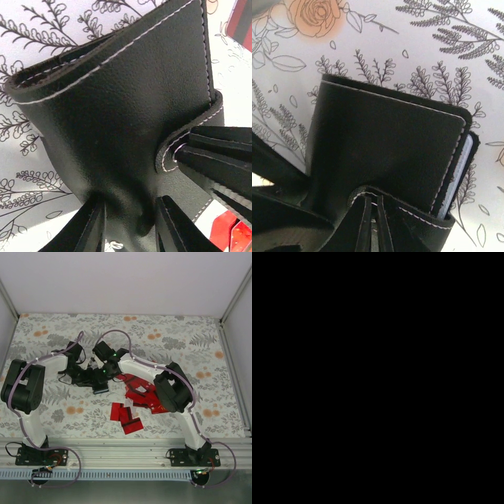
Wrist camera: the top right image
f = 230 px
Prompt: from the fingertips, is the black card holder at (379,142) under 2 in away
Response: yep

